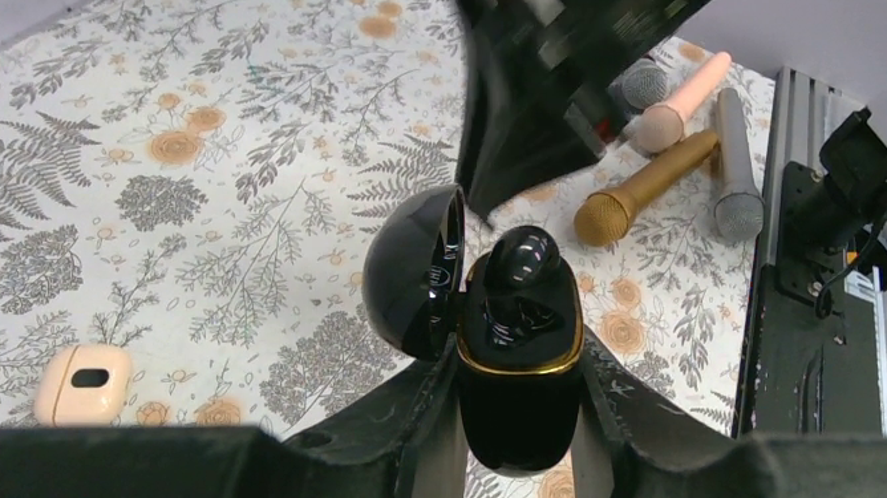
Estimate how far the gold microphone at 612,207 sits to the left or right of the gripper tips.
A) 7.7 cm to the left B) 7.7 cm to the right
B) 7.7 cm to the right
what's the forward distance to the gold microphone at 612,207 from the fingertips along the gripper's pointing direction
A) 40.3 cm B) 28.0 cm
B) 28.0 cm
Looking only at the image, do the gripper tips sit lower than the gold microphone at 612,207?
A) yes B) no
A) yes
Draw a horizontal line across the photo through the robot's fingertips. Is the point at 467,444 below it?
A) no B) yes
B) yes
